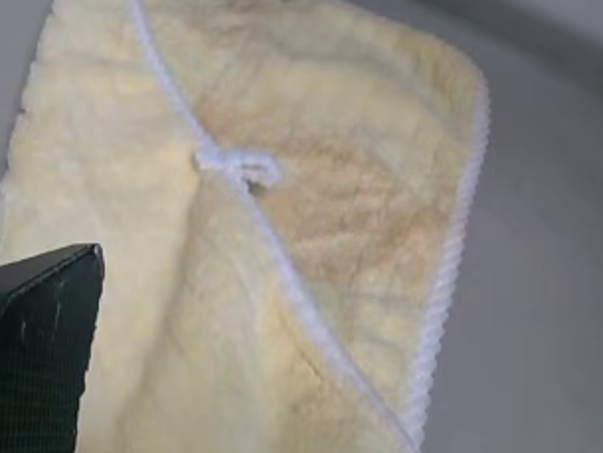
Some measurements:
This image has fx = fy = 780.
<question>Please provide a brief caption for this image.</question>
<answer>Stained yellow cloth on a grey surface</answer>
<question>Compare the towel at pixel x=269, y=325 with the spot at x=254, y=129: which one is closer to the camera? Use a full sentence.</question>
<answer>Of the towel at pixel x=269, y=325 and the spot at x=254, y=129, the camera is closer to the towel at pixel x=269, y=325.</answer>
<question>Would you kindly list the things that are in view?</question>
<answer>Yellow cloth with white trim, dark gripper part, grey surface</answer>
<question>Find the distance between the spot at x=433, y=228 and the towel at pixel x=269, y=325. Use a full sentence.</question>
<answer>distance from the spot at x=433, y=228 to the towel at pixel x=269, y=325 is roughly 9.4 cm</answer>
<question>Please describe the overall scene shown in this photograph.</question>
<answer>A pale yellow cloth with white trim lies on a plain grey surface, with a brownish discolouration visible on its fabric. A white trimmed edge with a small loop runs diagonally across the cloth. A dark, angular gripper part enters the view from the left.</answer>
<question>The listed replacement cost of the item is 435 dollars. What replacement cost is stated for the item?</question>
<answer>435 dollars</answer>
